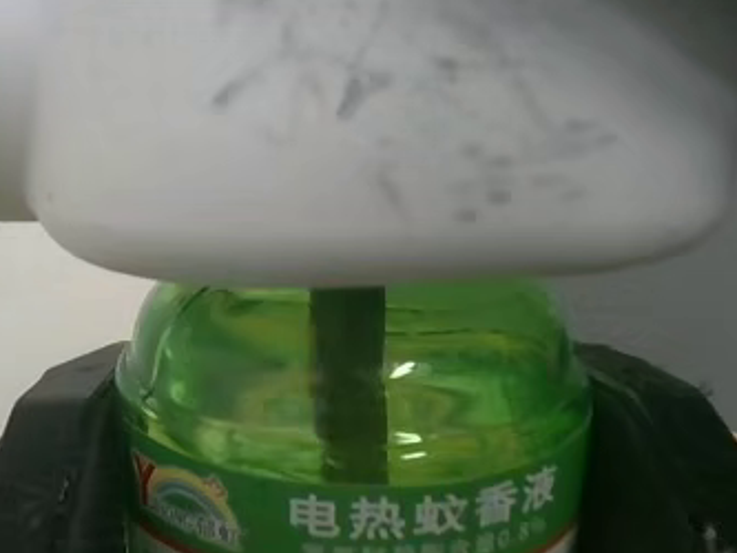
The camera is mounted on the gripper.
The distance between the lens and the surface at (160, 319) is 8cm.
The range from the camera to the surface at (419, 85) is 6cm.
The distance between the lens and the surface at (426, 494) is 7cm.
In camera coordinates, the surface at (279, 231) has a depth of 6cm.
